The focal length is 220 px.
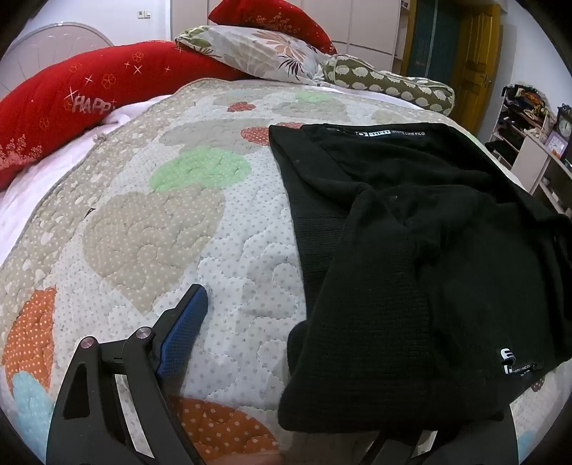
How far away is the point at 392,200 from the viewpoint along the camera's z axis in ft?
0.43

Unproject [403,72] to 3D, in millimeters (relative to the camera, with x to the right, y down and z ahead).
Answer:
(1496, -1999, 1872)

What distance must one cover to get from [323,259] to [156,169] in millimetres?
183

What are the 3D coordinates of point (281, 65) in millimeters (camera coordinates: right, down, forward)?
(-4, -441, 455)

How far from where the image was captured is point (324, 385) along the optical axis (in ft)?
0.19

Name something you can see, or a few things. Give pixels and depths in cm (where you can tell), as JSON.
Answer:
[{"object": "black pants", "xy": [411, 229]}, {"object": "quilt", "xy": [200, 250], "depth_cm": 12.8}]

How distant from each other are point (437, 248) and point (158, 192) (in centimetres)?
20.7

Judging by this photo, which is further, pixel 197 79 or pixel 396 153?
pixel 197 79

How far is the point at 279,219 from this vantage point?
148 mm

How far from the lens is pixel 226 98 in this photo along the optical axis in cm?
34.8

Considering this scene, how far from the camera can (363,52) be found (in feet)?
4.56

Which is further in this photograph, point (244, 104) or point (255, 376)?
point (244, 104)

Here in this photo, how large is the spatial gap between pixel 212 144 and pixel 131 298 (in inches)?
7.21

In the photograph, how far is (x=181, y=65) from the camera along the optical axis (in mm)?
400

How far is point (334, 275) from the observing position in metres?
0.09

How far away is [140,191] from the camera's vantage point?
6.52 inches

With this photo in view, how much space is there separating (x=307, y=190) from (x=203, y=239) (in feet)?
0.26

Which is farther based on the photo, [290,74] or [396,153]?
[290,74]
